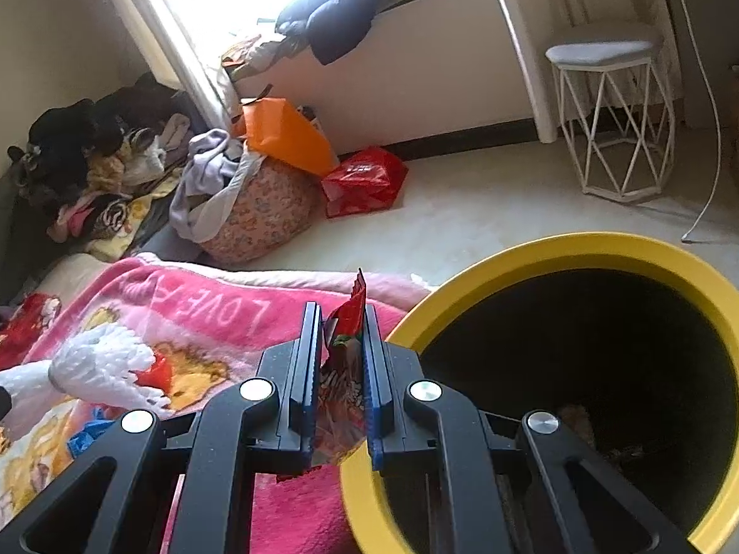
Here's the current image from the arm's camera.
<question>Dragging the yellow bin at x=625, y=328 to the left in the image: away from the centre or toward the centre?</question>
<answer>toward the centre</answer>
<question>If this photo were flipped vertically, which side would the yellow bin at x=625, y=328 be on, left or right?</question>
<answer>right</answer>
